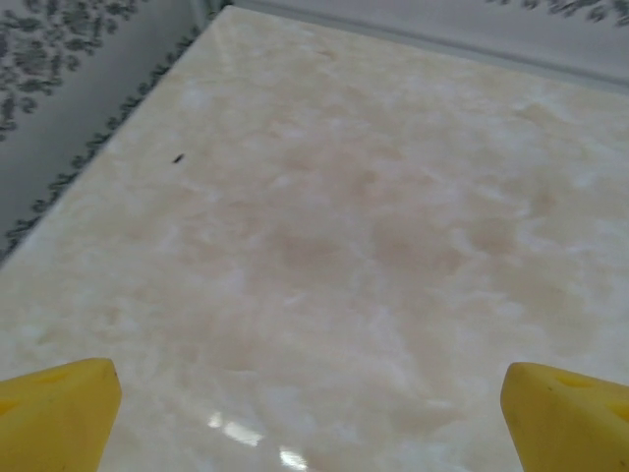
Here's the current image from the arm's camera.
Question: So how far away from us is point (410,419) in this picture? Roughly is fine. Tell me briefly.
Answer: Relative to the camera, point (410,419) sits at a depth of 25 centimeters.

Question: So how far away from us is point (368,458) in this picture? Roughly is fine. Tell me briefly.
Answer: Relative to the camera, point (368,458) sits at a depth of 24 centimeters.

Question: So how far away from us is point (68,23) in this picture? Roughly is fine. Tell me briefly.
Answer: Relative to the camera, point (68,23) sits at a depth of 35 centimeters.

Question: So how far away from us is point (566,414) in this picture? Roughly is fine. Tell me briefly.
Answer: Relative to the camera, point (566,414) sits at a depth of 7 centimeters.

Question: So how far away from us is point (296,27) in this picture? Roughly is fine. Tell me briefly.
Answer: Relative to the camera, point (296,27) sits at a depth of 44 centimeters.

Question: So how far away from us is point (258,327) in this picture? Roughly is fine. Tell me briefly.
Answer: Relative to the camera, point (258,327) sits at a depth of 28 centimeters.

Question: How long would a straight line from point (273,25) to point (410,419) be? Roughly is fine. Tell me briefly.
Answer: Point (410,419) lies at a distance from point (273,25) of about 42 centimeters.

